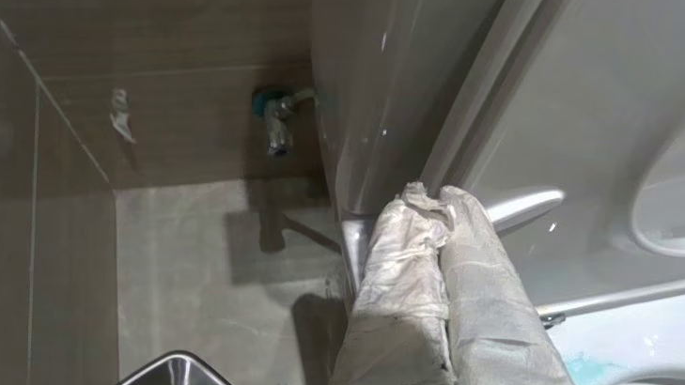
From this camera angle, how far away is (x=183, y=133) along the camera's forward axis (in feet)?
2.519

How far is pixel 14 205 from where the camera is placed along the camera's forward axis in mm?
537

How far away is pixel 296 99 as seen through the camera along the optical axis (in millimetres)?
687

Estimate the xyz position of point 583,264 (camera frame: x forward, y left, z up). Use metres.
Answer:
(0.333, -0.135, -0.041)

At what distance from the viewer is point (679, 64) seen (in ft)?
0.655

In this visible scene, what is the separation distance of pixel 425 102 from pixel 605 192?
3.62 inches

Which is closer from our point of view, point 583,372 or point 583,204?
point 583,204

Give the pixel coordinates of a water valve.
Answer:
(278,118)

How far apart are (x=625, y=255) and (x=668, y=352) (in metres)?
0.145

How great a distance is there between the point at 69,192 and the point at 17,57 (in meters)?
0.163

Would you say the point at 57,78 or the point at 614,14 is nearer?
the point at 614,14

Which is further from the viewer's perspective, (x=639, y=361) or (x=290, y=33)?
(x=290, y=33)

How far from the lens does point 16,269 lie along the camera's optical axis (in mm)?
523

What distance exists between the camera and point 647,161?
0.246 metres

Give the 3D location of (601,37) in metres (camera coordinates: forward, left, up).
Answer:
(0.189, -0.080, 0.048)

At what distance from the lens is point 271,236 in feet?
2.849

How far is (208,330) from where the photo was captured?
81.1 cm

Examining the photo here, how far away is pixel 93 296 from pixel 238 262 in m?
0.196
